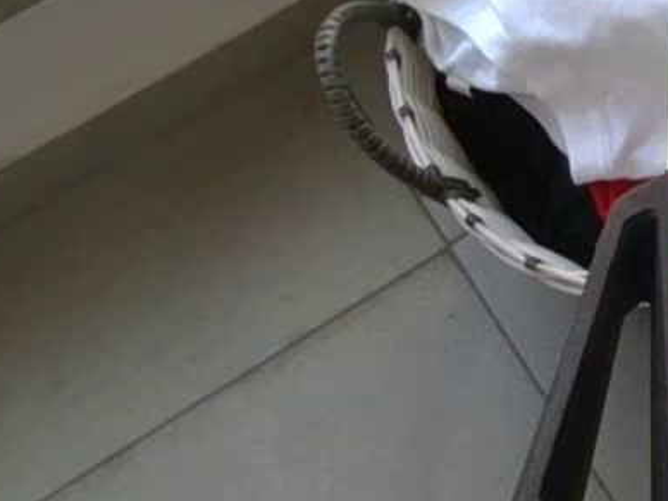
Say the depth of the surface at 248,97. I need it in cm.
Depth: 111.3 centimetres.
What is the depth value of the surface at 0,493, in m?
The surface at 0,493 sits about 1.047 metres away.
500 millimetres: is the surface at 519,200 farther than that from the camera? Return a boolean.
true
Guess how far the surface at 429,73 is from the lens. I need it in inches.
About 27.7 inches from the camera.
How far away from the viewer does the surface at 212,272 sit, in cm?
Depth: 106.4 centimetres.
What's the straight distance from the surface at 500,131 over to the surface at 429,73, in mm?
My estimate is 59 millimetres.
